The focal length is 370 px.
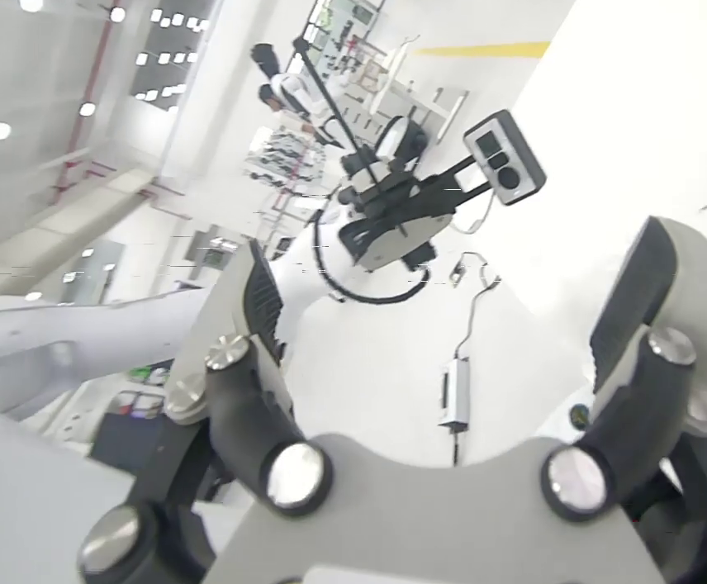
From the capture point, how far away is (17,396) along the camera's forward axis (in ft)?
1.716

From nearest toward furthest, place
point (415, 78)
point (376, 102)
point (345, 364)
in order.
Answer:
point (376, 102) < point (345, 364) < point (415, 78)

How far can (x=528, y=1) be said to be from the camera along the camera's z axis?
6.671 ft

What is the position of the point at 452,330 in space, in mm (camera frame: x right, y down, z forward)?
(499, 183, 1835)

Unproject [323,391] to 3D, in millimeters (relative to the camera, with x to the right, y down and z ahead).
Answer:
(-189, 757, 3342)

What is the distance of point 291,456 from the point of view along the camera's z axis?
7.1 cm

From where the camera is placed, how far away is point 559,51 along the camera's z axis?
21.83 inches

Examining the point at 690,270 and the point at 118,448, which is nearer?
the point at 690,270

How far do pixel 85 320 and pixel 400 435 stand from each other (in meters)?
1.677

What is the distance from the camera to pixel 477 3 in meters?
2.873

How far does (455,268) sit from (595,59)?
1.555 meters

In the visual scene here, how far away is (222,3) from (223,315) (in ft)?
24.082

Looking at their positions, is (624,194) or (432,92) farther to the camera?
(432,92)

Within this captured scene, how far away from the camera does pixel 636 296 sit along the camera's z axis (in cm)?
7.7

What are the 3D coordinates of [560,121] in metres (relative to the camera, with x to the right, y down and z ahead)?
(0.336, -0.277, 0.505)

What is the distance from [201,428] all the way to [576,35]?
2.539ft

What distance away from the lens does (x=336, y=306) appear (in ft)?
12.633

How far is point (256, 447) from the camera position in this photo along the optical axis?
0.252ft

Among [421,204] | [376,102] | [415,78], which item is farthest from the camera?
[415,78]

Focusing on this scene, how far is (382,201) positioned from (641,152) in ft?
1.081

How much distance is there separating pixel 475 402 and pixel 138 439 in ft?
14.520

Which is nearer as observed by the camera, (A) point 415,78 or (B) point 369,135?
(B) point 369,135

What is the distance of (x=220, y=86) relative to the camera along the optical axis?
239.02 inches
